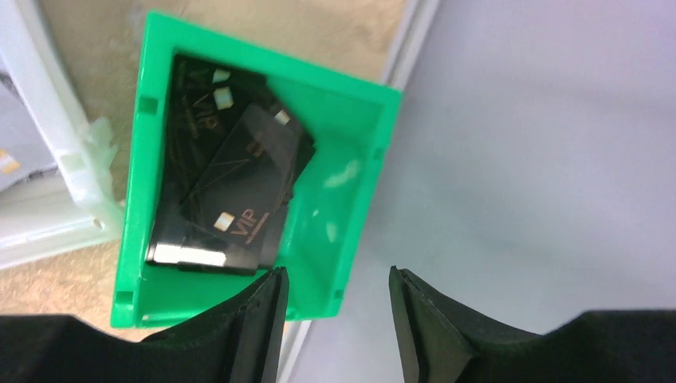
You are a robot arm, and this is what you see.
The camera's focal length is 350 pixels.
Query: Is pixel 316,324 or is pixel 261,103 the farther one from the camera?
Result: The more distant is pixel 316,324.
Query: What's the 3D distance pixel 199,84 to pixel 171,127?
Result: My estimate is 3.0 cm.
Query: What distance is there between pixel 352,141 and pixel 210,77?
Result: Roughly 9.4 cm in a straight line.
Query: Find the distance between pixel 481,45 and the camera.
Result: Estimated at 25.0 cm.
